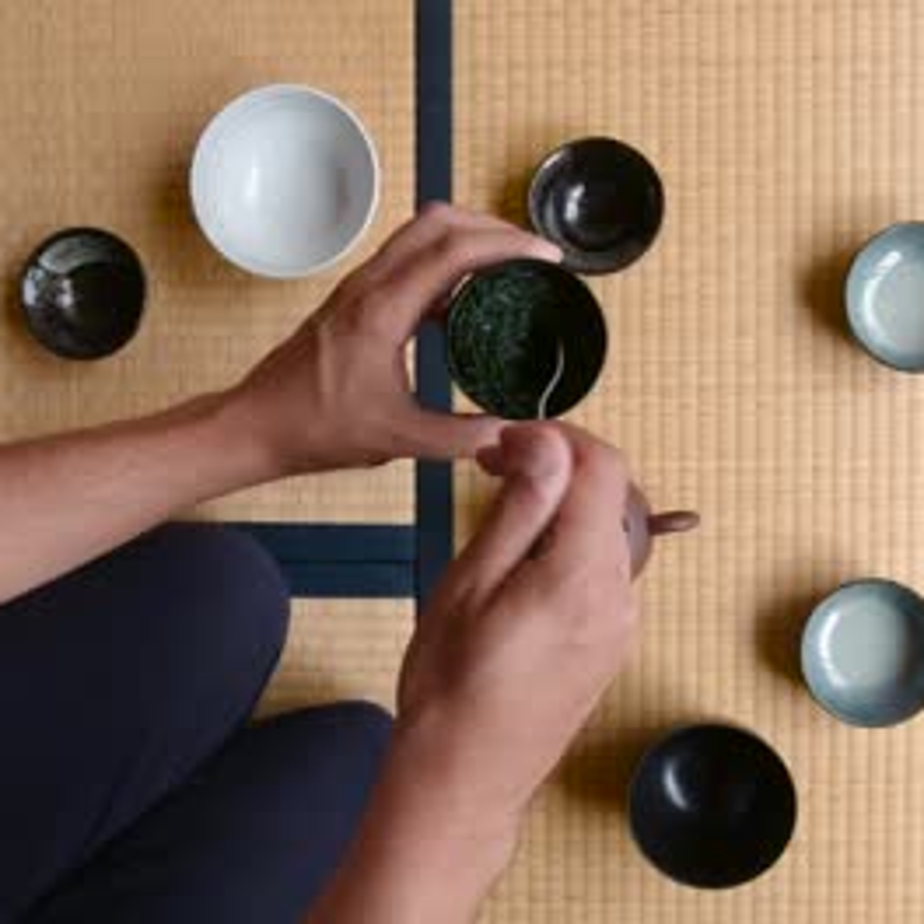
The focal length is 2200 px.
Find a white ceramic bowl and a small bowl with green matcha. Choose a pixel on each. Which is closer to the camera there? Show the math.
White ceramic bowl: at (285, 180), depth ≈ 150.4 cm
Small bowl with green matcha: at (526, 341), depth ≈ 130.2 cm
Depths: 130.2 < 150.4
Closer: small bowl with green matcha
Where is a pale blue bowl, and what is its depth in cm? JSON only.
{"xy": [918, 295], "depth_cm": 147.2}
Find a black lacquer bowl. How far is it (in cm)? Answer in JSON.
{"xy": [712, 806], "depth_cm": 147.1}
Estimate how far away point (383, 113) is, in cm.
150.0
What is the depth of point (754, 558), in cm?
148.4
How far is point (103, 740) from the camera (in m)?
1.37
